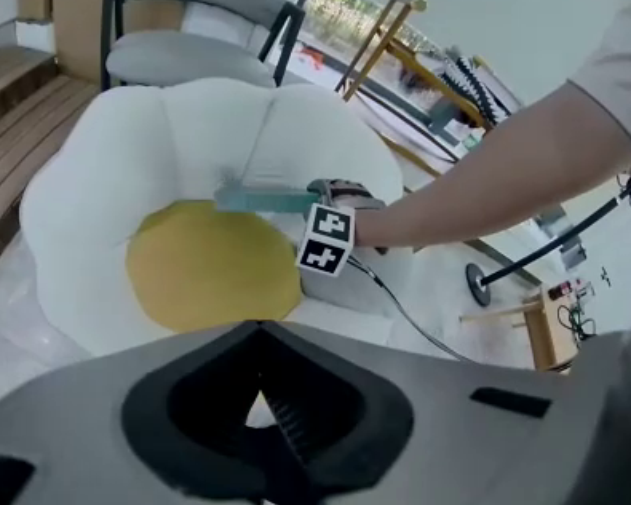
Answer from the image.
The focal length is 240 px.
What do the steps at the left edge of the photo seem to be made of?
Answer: Wood
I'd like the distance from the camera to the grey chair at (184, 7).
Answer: approx. 0.489 metres
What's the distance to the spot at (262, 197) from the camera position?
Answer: approx. 0.430 metres
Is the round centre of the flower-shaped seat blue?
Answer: No, it's yellow.
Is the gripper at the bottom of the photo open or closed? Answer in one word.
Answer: Closed
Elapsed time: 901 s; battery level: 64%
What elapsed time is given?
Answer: 901 s
